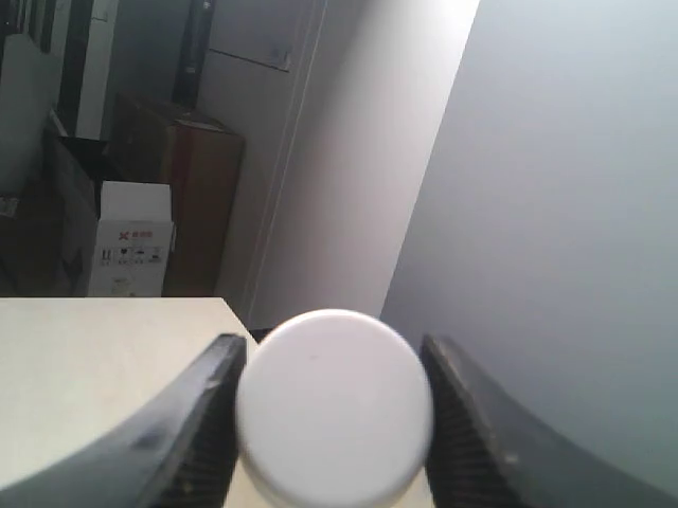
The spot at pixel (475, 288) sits 34.6 in from the camera.
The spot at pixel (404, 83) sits 47.9 in from the camera.
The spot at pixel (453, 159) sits 36.6 in from the camera.
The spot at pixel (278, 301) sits 63.0 in from the camera.
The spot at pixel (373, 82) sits 51.9 in from the camera.
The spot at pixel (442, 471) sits 2.7 in from the camera.
